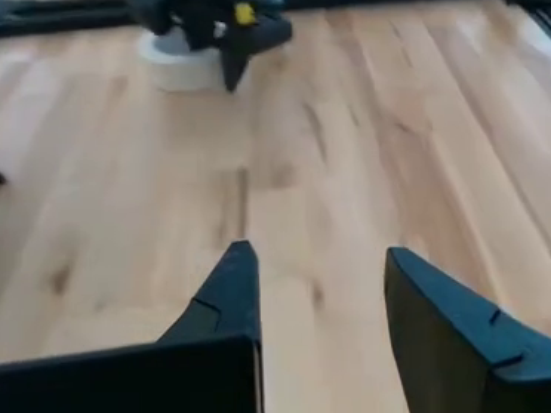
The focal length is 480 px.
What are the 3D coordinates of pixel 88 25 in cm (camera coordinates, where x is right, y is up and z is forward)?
(-25.8, 25.0, 67.4)

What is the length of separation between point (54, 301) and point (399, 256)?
1.059ft

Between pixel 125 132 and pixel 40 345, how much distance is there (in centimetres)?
23.1

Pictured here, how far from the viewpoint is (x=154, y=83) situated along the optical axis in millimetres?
553

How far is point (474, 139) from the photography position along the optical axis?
0.431 metres

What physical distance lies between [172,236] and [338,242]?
13.1 cm

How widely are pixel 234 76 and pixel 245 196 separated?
0.516ft

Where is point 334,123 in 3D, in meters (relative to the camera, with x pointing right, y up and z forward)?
(0.058, 0.082, 0.469)

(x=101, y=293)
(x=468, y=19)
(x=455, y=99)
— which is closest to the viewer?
(x=101, y=293)

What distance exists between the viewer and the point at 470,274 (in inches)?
13.06

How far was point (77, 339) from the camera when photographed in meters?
0.331

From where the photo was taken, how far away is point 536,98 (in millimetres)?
464

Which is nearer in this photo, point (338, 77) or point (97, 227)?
point (97, 227)

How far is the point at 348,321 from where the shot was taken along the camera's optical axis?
1.041 ft

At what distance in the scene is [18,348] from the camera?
13.08 inches

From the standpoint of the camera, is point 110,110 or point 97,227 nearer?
point 97,227

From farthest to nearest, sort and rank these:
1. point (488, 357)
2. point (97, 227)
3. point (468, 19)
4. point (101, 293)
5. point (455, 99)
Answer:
1. point (468, 19)
2. point (455, 99)
3. point (97, 227)
4. point (101, 293)
5. point (488, 357)

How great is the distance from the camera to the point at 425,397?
7.9cm

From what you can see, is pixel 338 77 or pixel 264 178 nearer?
pixel 264 178

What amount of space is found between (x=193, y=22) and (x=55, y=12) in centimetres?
32.0

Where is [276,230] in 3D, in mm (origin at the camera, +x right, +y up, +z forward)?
(1, -18, 381)

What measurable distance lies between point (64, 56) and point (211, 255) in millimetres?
405

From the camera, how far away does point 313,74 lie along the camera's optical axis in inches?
21.16
